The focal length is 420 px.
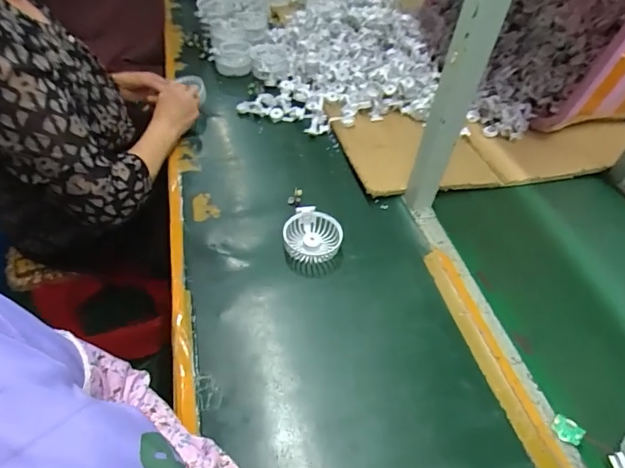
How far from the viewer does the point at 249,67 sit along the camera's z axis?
0.940 m

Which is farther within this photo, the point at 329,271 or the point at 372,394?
the point at 329,271

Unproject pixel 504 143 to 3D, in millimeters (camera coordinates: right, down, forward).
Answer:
(398, -188, 869)

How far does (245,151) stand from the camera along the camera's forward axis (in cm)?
81.7

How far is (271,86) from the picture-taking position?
0.932 metres

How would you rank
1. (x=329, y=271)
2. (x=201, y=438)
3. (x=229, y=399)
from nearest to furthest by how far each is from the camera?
(x=201, y=438) < (x=229, y=399) < (x=329, y=271)

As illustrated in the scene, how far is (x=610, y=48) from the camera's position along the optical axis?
29.88 inches

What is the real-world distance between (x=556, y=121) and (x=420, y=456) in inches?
28.70

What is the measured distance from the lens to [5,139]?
555 mm

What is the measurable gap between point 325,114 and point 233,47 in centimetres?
27.3

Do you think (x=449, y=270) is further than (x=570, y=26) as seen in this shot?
No

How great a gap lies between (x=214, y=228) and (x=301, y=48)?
51.9cm

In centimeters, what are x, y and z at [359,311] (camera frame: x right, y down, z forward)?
(6.6, 11.0, 59.2)

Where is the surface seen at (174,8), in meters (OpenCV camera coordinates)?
(-0.354, -0.579, 1.078)

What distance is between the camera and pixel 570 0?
35.53 inches

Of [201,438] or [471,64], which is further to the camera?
[471,64]

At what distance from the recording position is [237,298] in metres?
0.595

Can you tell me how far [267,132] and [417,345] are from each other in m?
0.524

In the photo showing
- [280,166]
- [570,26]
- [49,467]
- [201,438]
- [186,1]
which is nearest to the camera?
[49,467]

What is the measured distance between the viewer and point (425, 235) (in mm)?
692

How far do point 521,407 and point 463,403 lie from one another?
0.229ft

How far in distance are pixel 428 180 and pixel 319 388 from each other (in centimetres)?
37.2

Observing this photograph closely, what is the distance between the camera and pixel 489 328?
576mm
